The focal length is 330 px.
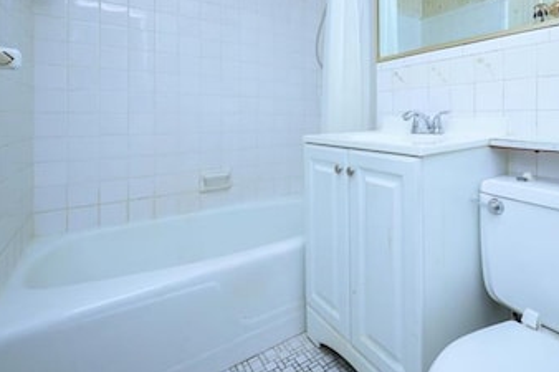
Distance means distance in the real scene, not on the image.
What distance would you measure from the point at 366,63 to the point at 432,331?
1.16 metres

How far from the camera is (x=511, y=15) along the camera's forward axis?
0.85 m

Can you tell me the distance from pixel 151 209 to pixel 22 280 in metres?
0.58

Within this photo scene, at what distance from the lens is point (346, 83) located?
149cm

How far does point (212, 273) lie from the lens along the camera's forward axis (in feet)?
4.35

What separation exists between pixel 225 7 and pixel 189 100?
57 centimetres

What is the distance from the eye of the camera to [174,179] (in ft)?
6.44

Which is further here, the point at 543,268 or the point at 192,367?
the point at 192,367

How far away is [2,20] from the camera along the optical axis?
125 cm

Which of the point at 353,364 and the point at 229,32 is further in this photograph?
the point at 229,32

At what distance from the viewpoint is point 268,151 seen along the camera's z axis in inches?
85.2

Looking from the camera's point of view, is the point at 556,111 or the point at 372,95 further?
the point at 372,95

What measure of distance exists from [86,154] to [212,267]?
0.89 m

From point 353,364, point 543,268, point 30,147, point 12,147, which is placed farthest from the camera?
point 30,147

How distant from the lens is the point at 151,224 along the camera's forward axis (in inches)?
76.1

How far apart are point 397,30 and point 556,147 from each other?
37.8 inches

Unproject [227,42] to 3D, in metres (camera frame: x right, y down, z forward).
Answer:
(-0.26, -0.85, 1.93)

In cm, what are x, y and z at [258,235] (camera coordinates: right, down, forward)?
(-6, 26, 214)

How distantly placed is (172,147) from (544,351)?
5.83 feet

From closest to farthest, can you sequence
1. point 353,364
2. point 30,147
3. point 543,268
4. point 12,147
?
point 543,268, point 353,364, point 12,147, point 30,147

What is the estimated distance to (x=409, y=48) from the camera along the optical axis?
4.19 ft

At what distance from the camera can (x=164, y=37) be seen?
1806 millimetres

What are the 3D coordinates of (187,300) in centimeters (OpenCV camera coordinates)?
(-26, 35, 130)
